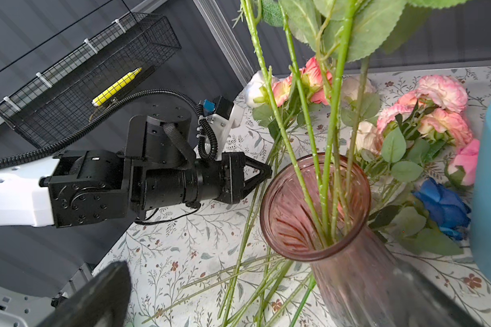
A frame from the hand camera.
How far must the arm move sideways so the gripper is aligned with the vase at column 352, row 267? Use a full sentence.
The side offset from the fingertips to the vase at column 352, row 267 works out to 80 millimeters to the right.
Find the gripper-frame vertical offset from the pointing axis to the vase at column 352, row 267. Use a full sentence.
The up/down move of the end effector in its own frame that lines it up with the vase at column 352, row 267 is 127 millimeters down.
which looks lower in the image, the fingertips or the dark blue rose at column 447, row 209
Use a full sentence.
In the image, the fingertips appear lower than the dark blue rose at column 447, row 209.
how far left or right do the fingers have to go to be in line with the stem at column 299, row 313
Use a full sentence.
Laterally, the stem at column 299, row 313 lies away from the gripper tips by 50 millimeters to the right.
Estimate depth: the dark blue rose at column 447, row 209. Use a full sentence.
The depth of the dark blue rose at column 447, row 209 is 323 millimeters.
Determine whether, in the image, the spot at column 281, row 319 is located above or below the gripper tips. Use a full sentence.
In the image, the spot at column 281, row 319 is below the gripper tips.
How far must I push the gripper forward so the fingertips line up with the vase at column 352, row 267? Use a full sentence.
Along the tool axis, the vase at column 352, row 267 sits beyond the tool tip by 102 millimeters.
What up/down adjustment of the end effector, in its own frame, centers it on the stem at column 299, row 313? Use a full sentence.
The gripper's vertical error to the stem at column 299, row 313, expressed in its own frame, is 302 millimeters down.
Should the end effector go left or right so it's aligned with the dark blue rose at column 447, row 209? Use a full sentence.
In this image, the dark blue rose at column 447, row 209 sits on the gripper's right.
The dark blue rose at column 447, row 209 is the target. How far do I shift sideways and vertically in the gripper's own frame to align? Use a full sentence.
To line the gripper up with the dark blue rose at column 447, row 209 in its own frame, it should move 222 millimeters to the right and 140 millimeters down.
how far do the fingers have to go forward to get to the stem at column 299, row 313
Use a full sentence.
In the pointing direction, the distance still to close between the jaws and the stem at column 299, row 313 is 166 millimeters.
